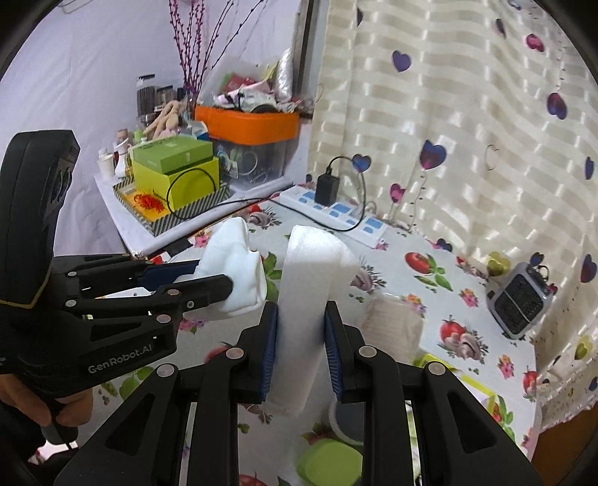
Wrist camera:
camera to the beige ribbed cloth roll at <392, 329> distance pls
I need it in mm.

235 mm

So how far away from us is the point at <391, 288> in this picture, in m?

0.376 m

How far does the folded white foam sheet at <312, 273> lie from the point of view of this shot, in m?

0.116 m

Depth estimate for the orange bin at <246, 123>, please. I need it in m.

0.449 m

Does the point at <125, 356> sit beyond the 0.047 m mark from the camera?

yes

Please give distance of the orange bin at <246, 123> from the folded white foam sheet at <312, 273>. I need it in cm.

46.1 cm

